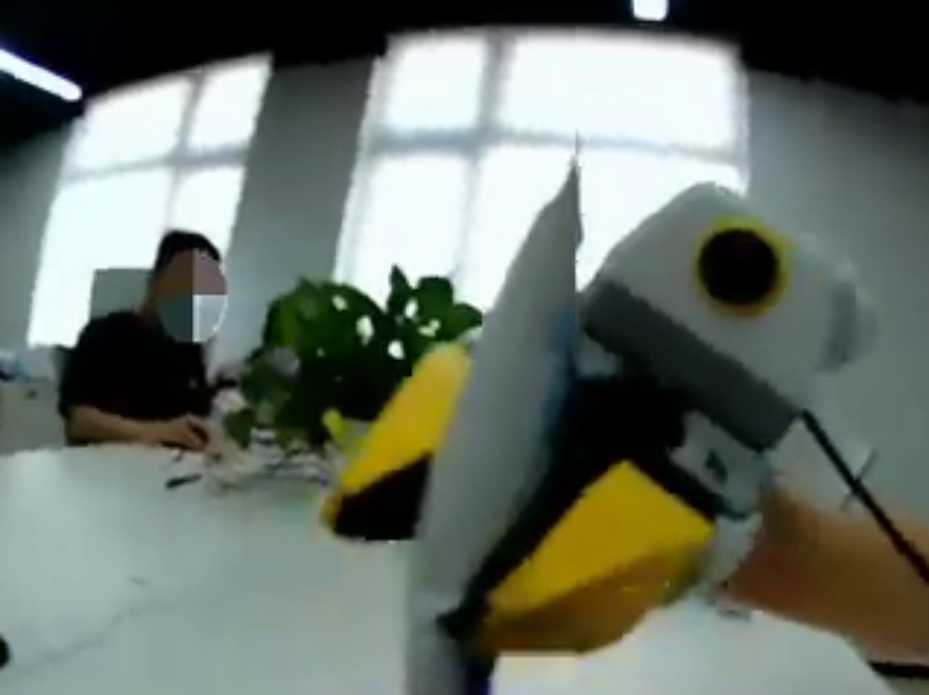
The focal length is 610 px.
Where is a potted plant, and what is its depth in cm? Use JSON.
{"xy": [340, 351], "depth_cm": 86.9}
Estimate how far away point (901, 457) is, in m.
2.019
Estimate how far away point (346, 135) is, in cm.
268.0
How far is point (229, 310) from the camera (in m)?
2.891
